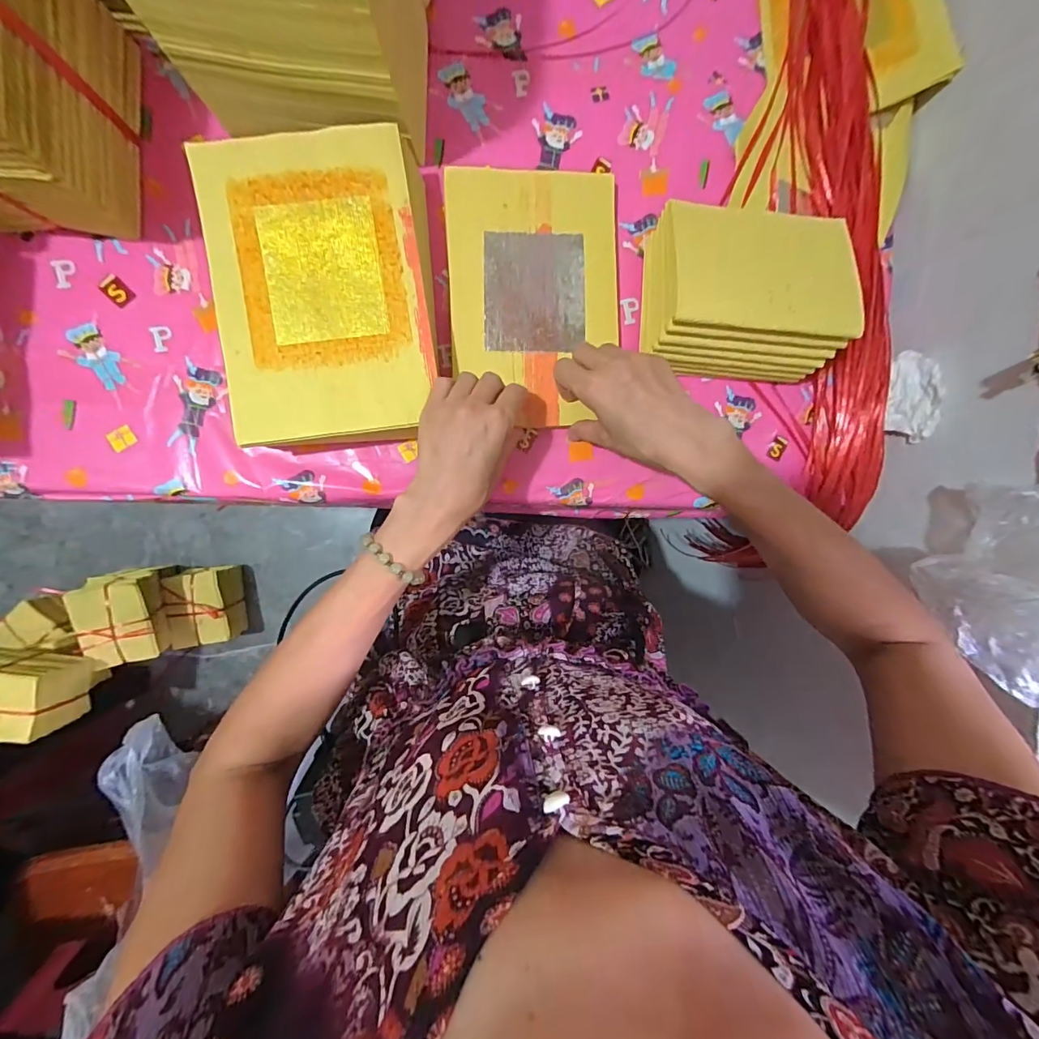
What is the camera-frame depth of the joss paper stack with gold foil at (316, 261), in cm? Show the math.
Opposite edges: (314, 130), (314, 447)
Real span across the line of sight: about 26.7 cm
Apparent span = 447 - 130 = 317 px
Focal length: about 460 px
Distance = focal length * real span / apparent span = 460 * 26.7 / 317 = 38.7 cm
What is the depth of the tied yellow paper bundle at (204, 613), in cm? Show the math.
Opposite edges: (161, 606), (247, 607)
Real span across the line of sight: about 20.3 cm
Apparent span = sqrt((247 - 161)^2 + (607 - 606)^2) = 86 px
Distance = focal length * real span / apparent span = 460 * 20.3 / 86 = 108.6 cm
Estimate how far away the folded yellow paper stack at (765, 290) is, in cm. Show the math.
Opposite edges: (642, 290), (862, 292)
Real span across the line of sight: about 19.0 cm
Apparent span = sqrt((862 - 642)^2 + (292 - 290)^2) = 220 px
Distance = focal length * real span / apparent span = 460 * 19.0 / 220 = 39.7 cm
